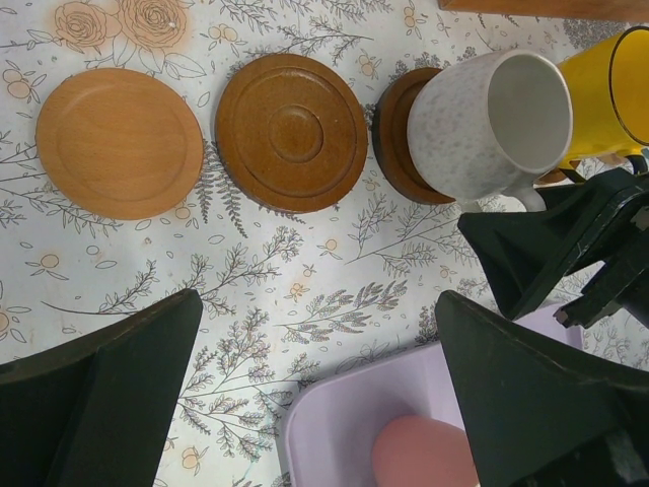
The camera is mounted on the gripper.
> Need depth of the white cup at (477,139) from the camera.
23.5 cm
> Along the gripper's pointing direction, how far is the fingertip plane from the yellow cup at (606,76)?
18.7 cm
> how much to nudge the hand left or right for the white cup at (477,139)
Right 9.4 cm
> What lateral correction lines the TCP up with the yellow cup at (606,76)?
Right 20.1 cm
